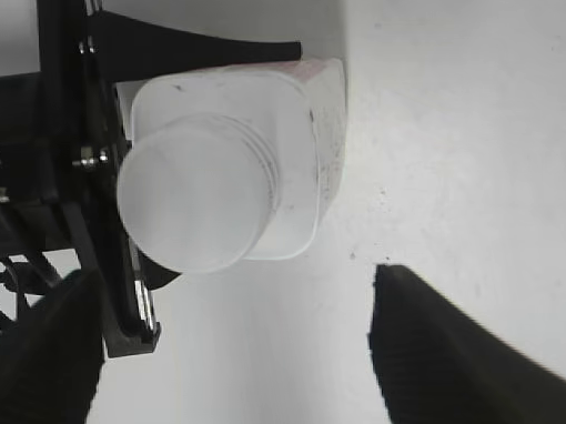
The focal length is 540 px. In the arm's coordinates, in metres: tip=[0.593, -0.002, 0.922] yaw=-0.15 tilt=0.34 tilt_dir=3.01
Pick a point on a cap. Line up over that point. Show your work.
Cap: at (194, 192)
Spot straight below the gripper: (289, 213)
Gap right in the image: about -0.021 m
Gap up in the image: about 0.014 m
Image right, in the arm's axes = (cos(yaw), sin(yaw)) = (cos(-0.15), sin(-0.15)) = (0.989, -0.149)
Image up, in the arm's axes = (-sin(yaw), cos(yaw)) = (0.149, 0.989)
Move = gap right * image right + gap up * image up = -0.021 * (0.989, -0.149) + 0.014 * (0.149, 0.989) = (-0.019, 0.017) m
Goal = tip + move = (0.593, -0.002) + (-0.019, 0.017) = (0.574, 0.015) m
Length of the move = sqrt((-0.019)^2 + 0.017^2) = 0.025 m
Lined up before the move (within 0.02 m)? 0.025 >= 0.02, so no
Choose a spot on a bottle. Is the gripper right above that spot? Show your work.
Bottle: at (302, 159)
Spot straight below the gripper: (289, 213)
Gap right in the image: about 0.002 m
Gap up in the image: about 0.015 m
Image right, in the arm's axes = (cos(yaw), sin(yaw)) = (cos(-0.15), sin(-0.15)) = (0.989, -0.149)
Image up, in the arm's axes = (-sin(yaw), cos(yaw)) = (0.149, 0.989)
Move = gap right * image right + gap up * image up = 0.002 * (0.989, -0.149) + 0.015 * (0.149, 0.989) = (0.004, 0.015) m
Goal = tip + move = (0.593, -0.002) + (0.004, 0.015) = (0.597, 0.013) m
Length of the move = sqrt(0.004^2 + 0.015^2) = 0.016 m
Lined up (within 0.02 m)? 0.016 < 0.02, so yes
